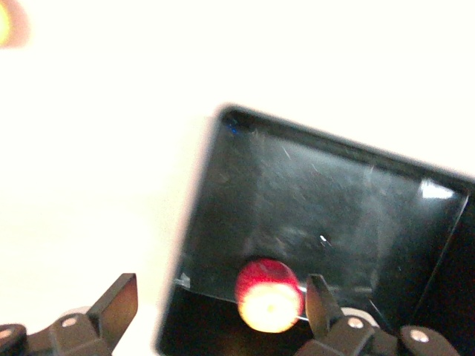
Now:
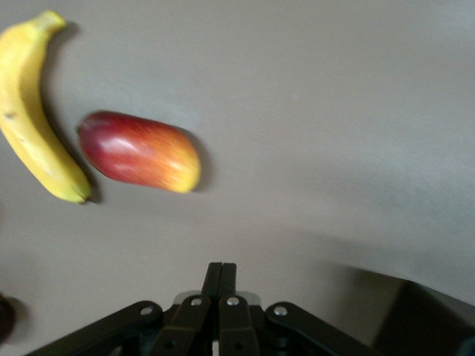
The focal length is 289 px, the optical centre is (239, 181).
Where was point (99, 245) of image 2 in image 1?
out of view
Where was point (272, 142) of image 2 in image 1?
out of view
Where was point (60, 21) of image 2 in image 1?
out of view
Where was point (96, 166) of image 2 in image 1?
out of view
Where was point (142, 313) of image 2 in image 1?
on the gripper
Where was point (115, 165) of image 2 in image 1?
out of view
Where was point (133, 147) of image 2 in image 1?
out of view
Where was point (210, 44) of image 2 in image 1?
out of view
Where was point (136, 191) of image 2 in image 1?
out of view
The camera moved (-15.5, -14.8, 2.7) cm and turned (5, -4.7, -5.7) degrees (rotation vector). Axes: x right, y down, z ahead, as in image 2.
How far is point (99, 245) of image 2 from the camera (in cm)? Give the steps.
Match in image 1: out of view, so can't triangulate
Depth ~ 32.4 cm
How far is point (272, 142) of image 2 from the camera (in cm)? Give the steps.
Match in image 1: out of view, so can't triangulate
Depth ~ 29.2 cm
